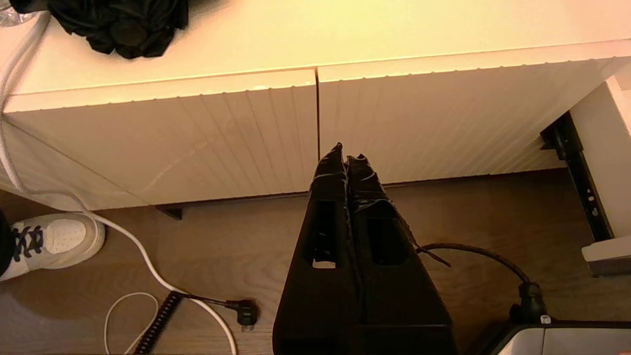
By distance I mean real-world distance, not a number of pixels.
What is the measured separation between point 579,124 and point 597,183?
7.6 cm

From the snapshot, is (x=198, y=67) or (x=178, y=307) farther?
(x=178, y=307)

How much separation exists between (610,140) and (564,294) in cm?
40.7

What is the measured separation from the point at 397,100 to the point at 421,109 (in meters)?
0.04

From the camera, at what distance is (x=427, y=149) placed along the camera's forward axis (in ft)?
1.56

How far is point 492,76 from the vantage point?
0.33 meters

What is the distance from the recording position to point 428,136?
0.44 m

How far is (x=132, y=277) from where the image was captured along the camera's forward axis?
0.70 metres

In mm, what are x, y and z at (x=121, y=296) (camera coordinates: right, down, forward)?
(-400, 245, 690)

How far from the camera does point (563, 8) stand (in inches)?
13.59

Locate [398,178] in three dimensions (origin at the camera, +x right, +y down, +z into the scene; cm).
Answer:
(13.7, 0.2, 56.9)

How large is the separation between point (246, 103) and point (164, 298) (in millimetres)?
523

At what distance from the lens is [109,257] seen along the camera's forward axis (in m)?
0.72

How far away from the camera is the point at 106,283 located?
2.300 feet

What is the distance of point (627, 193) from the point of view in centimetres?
37.5

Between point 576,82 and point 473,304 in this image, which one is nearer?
point 576,82

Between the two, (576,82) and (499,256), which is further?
(499,256)
